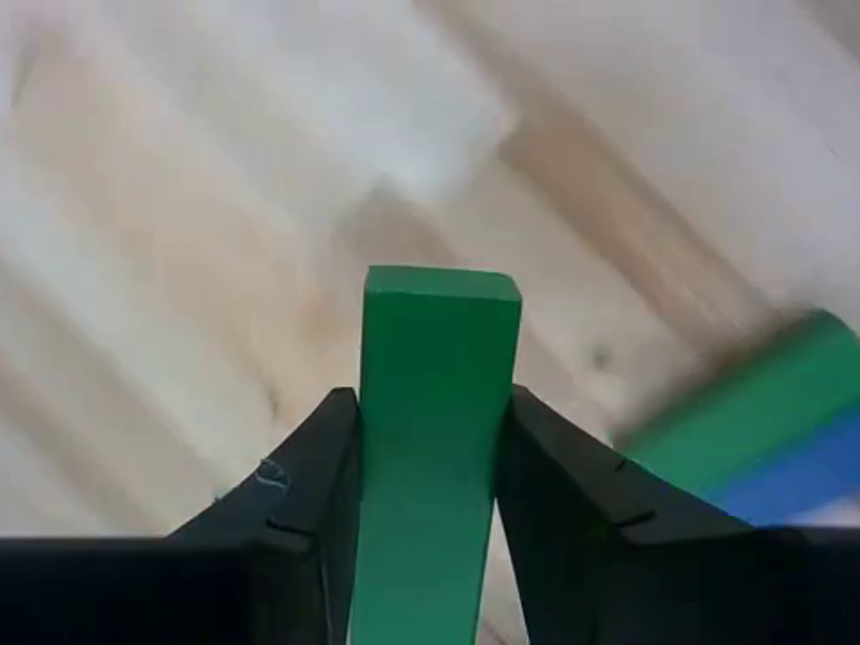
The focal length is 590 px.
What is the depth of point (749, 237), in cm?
16.8
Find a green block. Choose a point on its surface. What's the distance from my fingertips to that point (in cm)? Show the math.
Where the fingertips would meet: at (436, 418), depth ≈ 10.9 cm
Green block: at (816, 375), depth ≈ 15.9 cm
Forward = object depth − fingertip depth = 15.9 − 10.9 = 5.0 cm
Right of the fingertips ≈ 11.0 cm
Down from the fingertips ≈ -0.3 cm
Distance = √(forward² + right² + down²) = √(5.0² + 11.0² + (-0.3)²) = 12.1 cm
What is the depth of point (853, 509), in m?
0.180
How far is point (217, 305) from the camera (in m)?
0.219
